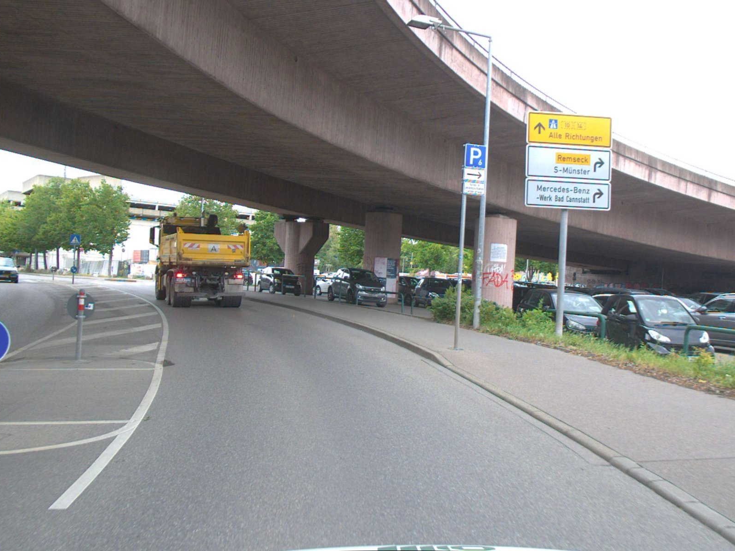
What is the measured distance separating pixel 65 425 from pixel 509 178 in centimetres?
2970

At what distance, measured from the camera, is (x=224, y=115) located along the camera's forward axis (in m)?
22.6

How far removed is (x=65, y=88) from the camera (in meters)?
22.0

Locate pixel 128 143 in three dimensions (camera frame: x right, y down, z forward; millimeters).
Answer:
(-11593, -6086, 36446)

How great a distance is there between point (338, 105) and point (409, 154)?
4855 mm

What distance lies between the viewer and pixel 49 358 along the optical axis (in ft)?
39.8

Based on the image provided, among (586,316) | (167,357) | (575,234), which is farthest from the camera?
(575,234)

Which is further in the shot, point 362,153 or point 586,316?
point 362,153

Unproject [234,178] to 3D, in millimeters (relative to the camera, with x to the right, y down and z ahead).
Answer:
(-7606, -5281, 42655)

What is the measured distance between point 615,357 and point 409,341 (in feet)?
13.6

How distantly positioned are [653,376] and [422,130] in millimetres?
20188

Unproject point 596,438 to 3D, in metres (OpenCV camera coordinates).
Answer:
(2.04, 1.39, 6.57)

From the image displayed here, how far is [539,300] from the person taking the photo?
57.7 ft

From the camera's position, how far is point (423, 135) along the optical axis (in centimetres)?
2946

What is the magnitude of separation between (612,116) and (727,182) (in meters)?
27.6

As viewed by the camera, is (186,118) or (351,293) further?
(351,293)

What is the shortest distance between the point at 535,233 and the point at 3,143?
96.3 feet

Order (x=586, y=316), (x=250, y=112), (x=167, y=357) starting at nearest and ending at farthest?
1. (x=167, y=357)
2. (x=586, y=316)
3. (x=250, y=112)

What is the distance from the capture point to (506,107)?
26.3m

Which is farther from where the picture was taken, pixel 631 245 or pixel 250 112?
pixel 631 245

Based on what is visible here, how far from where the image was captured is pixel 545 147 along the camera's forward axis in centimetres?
1641

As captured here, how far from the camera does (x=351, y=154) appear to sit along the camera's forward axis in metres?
26.1

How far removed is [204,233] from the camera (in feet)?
101
